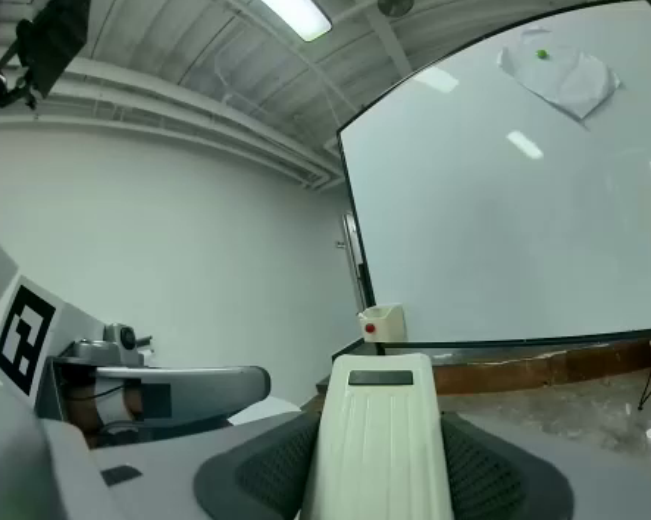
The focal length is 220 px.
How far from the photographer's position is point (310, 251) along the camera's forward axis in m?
2.746

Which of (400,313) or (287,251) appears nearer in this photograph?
(400,313)

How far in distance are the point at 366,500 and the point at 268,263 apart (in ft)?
7.517

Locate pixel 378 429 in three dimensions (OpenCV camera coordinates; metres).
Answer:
(0.018, 0.067, 0.071)

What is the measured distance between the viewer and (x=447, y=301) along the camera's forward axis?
574mm

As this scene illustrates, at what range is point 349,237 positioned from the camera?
3370 millimetres

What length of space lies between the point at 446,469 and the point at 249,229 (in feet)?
7.608

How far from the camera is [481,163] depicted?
0.488m

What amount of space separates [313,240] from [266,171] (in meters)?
0.961

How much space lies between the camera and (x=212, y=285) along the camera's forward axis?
1.813 metres

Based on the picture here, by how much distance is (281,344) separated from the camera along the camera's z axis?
211.4 cm

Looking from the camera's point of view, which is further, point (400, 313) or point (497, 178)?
point (400, 313)

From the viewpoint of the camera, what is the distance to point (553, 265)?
0.350 meters

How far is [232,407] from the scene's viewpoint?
12.1 centimetres

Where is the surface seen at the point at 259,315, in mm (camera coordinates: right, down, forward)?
(-622, 490, 2044)

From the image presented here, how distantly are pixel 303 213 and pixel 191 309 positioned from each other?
1675mm

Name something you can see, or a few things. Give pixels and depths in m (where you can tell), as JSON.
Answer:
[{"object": "crumpled white sheet", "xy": [560, 77]}, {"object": "cream eraser", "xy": [375, 485], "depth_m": 0.053}]

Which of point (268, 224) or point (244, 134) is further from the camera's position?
point (268, 224)
